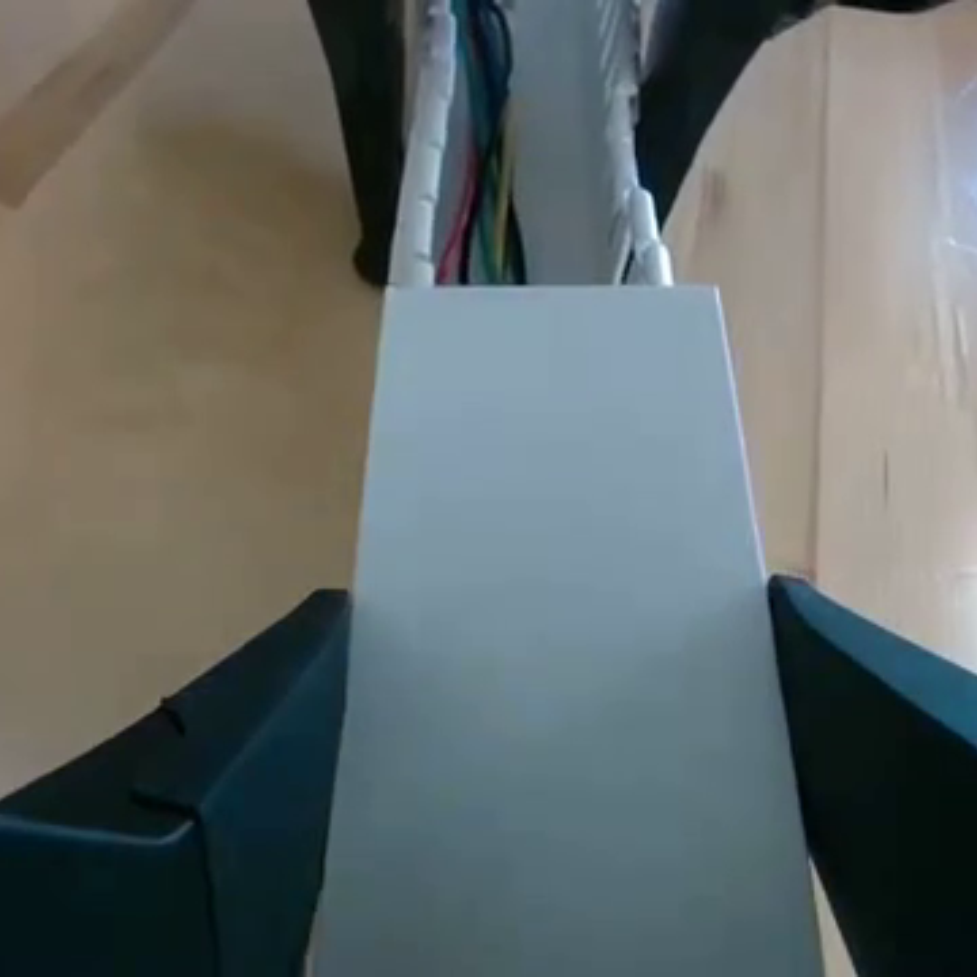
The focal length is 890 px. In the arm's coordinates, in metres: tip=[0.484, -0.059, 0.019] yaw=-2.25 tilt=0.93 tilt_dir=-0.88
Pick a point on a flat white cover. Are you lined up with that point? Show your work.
Flat white cover: at (554, 544)
Spot straight below the gripper: (588, 641)
Gap right in the image ~ -0.009 m
Gap up in the image ~ 0.005 m
Image right, in the arm's axes = (cos(yaw), sin(yaw)) = (cos(-2.25), sin(-2.25)) = (-0.628, -0.778)
Image up, in the arm's axes = (-sin(yaw), cos(yaw)) = (0.778, -0.628)
Move = gap right * image right + gap up * image up = -0.009 * (-0.628, -0.778) + 0.005 * (0.778, -0.628) = (0.010, 0.004) m
New position = tip + move = (0.484, -0.059) + (0.010, 0.004) = (0.494, -0.055) m
Distance to move = sqrt(0.010**2 + 0.004**2) = 0.011 m
Lined up (within 0.02 m)? 0.011 < 0.02, so yes
